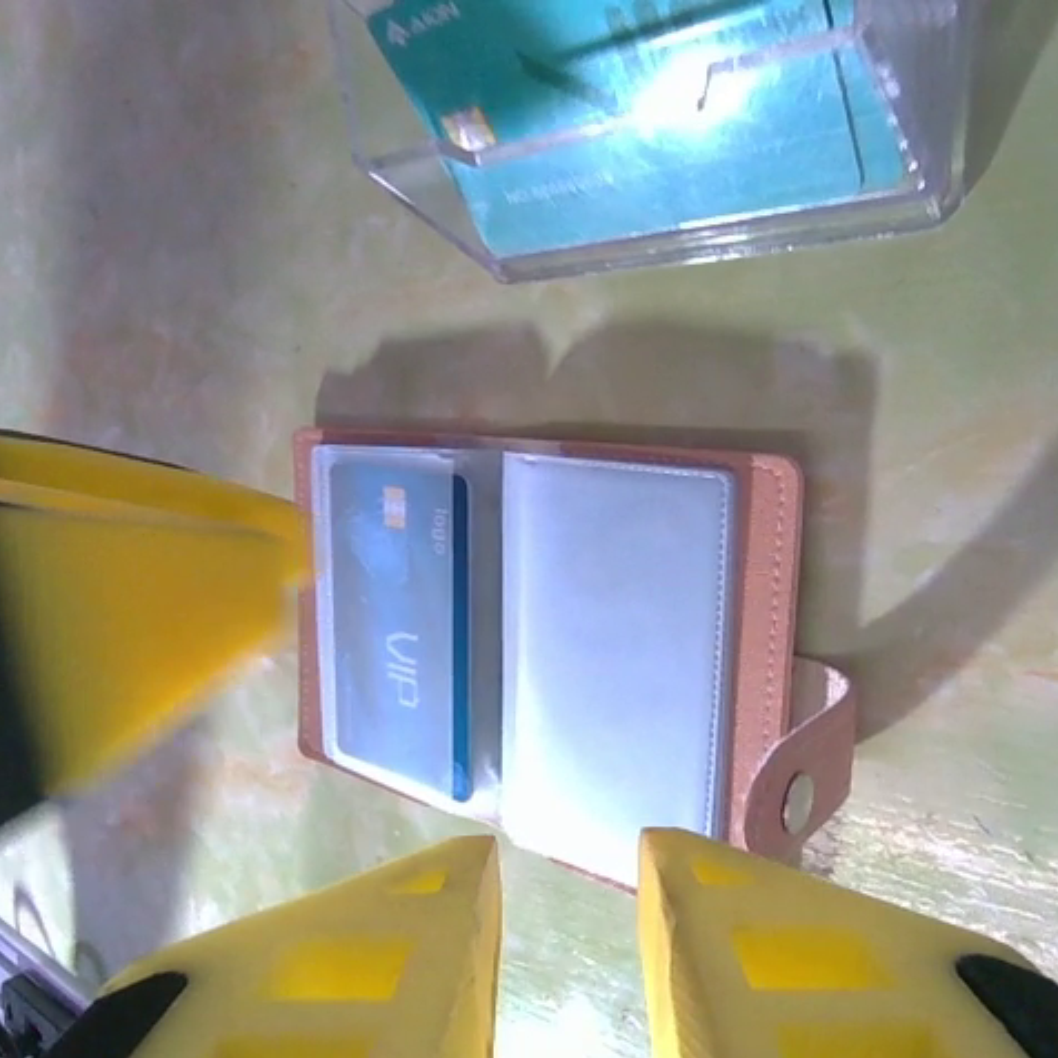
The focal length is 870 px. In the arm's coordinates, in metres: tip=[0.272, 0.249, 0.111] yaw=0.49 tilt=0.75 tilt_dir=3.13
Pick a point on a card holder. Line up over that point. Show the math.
Card holder: pixel (623, 687)
Where the gripper would land: (881, 677)
Gap right in the image ≈ -0.051 m
Gap up in the image ≈ -0.007 m
Image right, in the arm's axes = (cos(yaw), sin(yaw)) = (cos(0.49), sin(0.49)) = (0.882, 0.471)
Image up, in the arm's axes = (-sin(yaw), cos(yaw)) = (-0.471, 0.882)
Move = gap right × image right + gap up × image up = -0.051 × (0.882, 0.471) + (-0.007) × (-0.471, 0.882) = (-0.042, -0.030) m
New position = tip + move = (0.272, 0.249) + (-0.042, -0.030) = (0.230, 0.219) m
Length of the move = √((-0.042)² + (-0.030)²) = 0.052 m
Lined up already (within 0.02 m)? 0.052 ≥ 0.02, so no
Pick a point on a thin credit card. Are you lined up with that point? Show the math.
Thin credit card: pixel (396, 512)
Where the gripper would land: (881, 677)
Gap right in the image ≈ -0.120 m
Gap up in the image ≈ 0.030 m
Image right, in the arm's axes = (cos(yaw), sin(yaw)) = (cos(0.49), sin(0.49)) = (0.882, 0.471)
Image up, in the arm's axes = (-sin(yaw), cos(yaw)) = (-0.471, 0.882)
Move = gap right × image right + gap up × image up = -0.120 × (0.882, 0.471) + 0.030 × (-0.471, 0.882) = (-0.120, -0.030) m
New position = tip + move = (0.272, 0.249) + (-0.120, -0.030) = (0.152, 0.219) m
Length of the move = √((-0.120)² + (-0.030)²) = 0.124 m
Lined up (within 0.02 m)? 0.124 ≥ 0.02, so no
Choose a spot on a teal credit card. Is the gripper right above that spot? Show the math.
Teal credit card: pixel (712, 138)
Where the gripper would land: (881, 677)
Gap right in the image ≈ -0.024 m
Gap up in the image ≈ 0.100 m
Image right, in the arm's axes = (cos(yaw), sin(yaw)) = (cos(0.49), sin(0.49)) = (0.882, 0.471)
Image up, in the arm's axes = (-sin(yaw), cos(yaw)) = (-0.471, 0.882)
Move = gap right × image right + gap up × image up = -0.024 × (0.882, 0.471) + 0.100 × (-0.471, 0.882) = (-0.068, 0.077) m
New position = tip + move = (0.272, 0.249) + (-0.068, 0.077) = (0.204, 0.326) m
Length of the move = √((-0.068)² + 0.077²) = 0.103 m
Lined up (within 0.02 m)? 0.103 ≥ 0.02, so no
